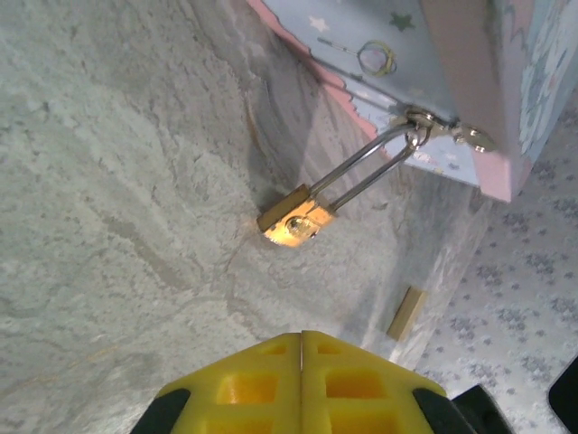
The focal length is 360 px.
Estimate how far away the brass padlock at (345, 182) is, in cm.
14.1
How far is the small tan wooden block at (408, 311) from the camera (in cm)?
39.3
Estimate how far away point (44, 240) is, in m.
0.093
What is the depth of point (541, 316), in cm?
60.3
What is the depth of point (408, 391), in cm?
6.0
